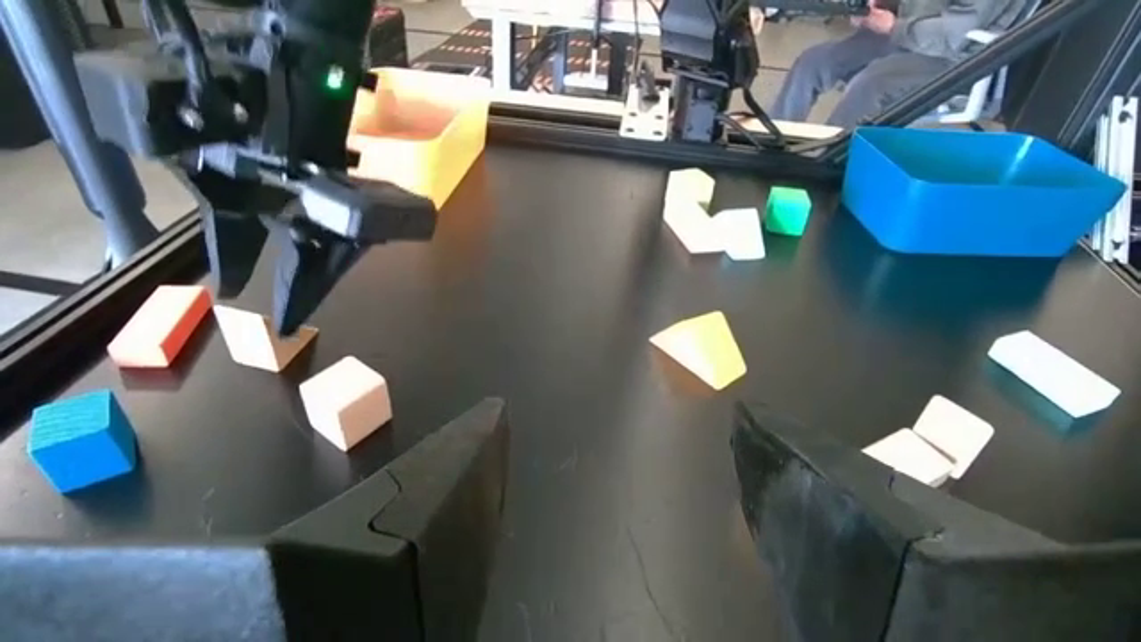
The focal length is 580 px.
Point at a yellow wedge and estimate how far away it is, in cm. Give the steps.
Position in the image: (699, 345)
Edges: (682, 319), (717, 389)
Size in the image = sqrt((717 - 682)^2 + (389 - 319)^2) = 78 px
Physical size: about 4.9 cm
Distance = focal length * physical size / size in the image = 580 * 4.9 / 78 = 36.4 cm
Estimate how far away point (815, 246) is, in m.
0.484
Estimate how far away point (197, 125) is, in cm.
23.6
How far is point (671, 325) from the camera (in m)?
0.390
